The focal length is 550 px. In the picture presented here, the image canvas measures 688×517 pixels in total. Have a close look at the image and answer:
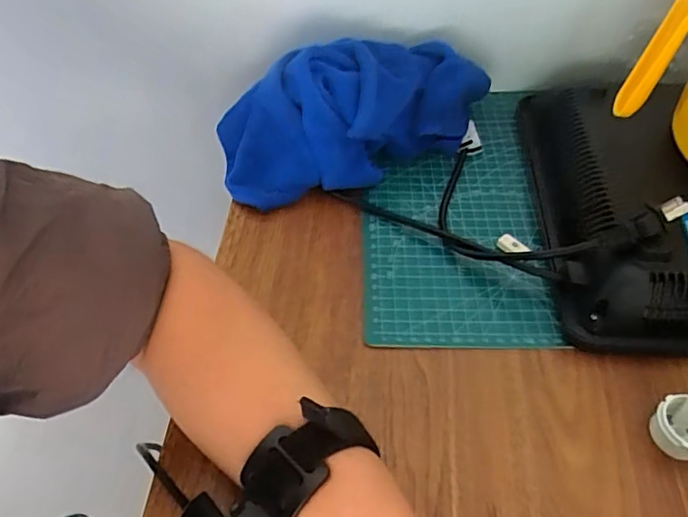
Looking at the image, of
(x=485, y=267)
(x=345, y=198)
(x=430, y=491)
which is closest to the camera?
(x=430, y=491)

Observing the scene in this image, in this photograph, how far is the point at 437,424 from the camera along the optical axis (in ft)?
1.13

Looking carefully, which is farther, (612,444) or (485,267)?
(485,267)

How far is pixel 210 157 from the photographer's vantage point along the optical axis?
0.67m

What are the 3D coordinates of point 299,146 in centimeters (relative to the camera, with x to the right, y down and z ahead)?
(-3.7, -9.3, 45.4)

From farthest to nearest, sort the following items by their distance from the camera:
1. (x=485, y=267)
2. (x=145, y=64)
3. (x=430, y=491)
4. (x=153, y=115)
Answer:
1. (x=153, y=115)
2. (x=145, y=64)
3. (x=485, y=267)
4. (x=430, y=491)

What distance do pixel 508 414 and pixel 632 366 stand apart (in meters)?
0.10

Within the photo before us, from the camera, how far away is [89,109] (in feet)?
2.14

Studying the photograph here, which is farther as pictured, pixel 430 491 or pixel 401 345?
pixel 401 345

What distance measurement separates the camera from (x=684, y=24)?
0.35 meters

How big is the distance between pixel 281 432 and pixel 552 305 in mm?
232

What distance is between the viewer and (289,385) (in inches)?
10.75

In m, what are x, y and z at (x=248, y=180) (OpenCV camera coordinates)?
(-0.081, -0.066, 0.463)

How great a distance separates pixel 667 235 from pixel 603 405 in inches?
4.56

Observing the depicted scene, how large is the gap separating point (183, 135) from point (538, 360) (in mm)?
478

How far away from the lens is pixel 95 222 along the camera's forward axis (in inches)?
10.69

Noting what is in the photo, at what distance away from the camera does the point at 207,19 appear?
1.574 ft

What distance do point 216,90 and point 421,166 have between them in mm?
243

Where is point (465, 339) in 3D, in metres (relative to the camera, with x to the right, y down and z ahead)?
(0.084, 0.056, 0.380)

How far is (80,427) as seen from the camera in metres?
0.49

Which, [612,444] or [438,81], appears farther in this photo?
[438,81]

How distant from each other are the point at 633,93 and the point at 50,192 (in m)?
0.39

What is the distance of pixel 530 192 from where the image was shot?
0.48 metres
